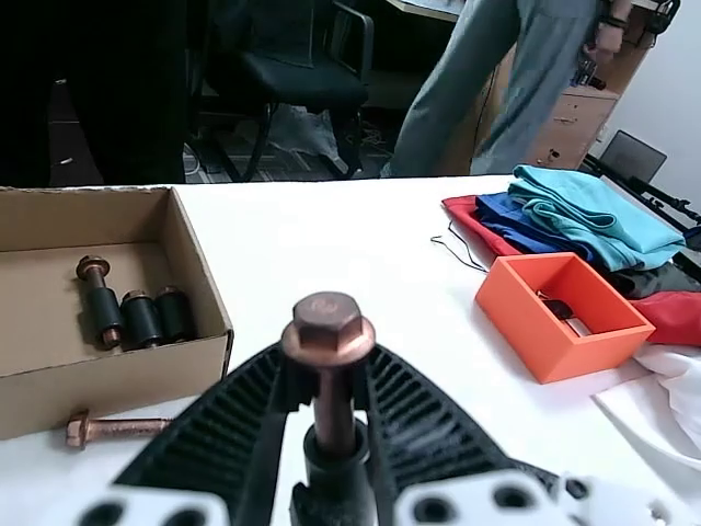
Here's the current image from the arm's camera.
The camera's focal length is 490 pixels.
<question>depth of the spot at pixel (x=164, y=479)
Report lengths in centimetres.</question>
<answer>Depth: 8.2 centimetres.</answer>
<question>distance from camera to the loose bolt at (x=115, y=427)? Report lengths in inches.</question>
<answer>Somewhere near 10.6 inches.</answer>
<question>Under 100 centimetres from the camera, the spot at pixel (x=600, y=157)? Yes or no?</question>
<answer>No</answer>
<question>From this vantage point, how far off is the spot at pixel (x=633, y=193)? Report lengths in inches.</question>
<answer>I'd estimate 90.2 inches.</answer>
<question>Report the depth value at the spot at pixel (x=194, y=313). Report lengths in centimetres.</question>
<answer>Estimated at 33.6 centimetres.</answer>
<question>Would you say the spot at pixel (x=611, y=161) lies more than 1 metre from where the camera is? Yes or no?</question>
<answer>Yes</answer>
